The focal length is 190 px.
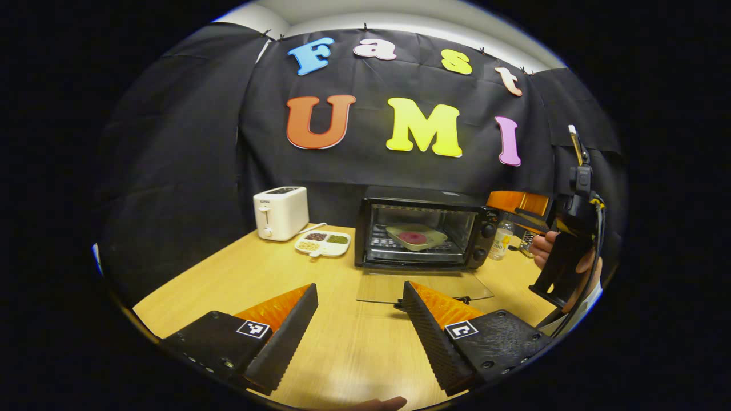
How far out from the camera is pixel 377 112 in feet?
2.13

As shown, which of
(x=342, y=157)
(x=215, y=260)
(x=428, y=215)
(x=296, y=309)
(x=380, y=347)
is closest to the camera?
(x=296, y=309)

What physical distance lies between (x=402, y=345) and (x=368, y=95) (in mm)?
897

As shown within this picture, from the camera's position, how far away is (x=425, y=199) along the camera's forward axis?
38.0 centimetres

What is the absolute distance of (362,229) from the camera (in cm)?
38.2

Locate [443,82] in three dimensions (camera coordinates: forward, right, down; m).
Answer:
(0.608, 0.387, -0.693)

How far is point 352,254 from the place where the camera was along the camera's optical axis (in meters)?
0.48

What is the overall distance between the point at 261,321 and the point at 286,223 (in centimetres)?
45.2

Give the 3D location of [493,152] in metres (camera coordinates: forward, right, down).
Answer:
(0.645, 0.602, -0.299)

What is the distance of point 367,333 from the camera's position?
22.1cm

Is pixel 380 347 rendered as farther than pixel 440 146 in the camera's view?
No

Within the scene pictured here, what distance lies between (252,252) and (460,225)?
22.24 inches

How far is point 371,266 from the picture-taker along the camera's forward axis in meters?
0.41

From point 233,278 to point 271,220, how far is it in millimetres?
222

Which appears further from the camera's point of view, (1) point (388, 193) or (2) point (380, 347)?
(1) point (388, 193)

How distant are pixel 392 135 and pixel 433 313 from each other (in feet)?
2.33

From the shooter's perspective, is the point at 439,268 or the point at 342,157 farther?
the point at 342,157

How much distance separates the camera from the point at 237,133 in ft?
1.96

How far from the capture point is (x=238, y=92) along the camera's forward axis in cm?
46.9

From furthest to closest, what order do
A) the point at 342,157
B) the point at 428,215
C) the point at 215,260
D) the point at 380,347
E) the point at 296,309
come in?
the point at 342,157, the point at 428,215, the point at 215,260, the point at 380,347, the point at 296,309

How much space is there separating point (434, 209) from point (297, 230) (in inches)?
16.43

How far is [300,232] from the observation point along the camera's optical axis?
1.895ft

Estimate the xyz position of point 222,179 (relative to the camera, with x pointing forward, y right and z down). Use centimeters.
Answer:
(56.1, -55.9, -13.5)
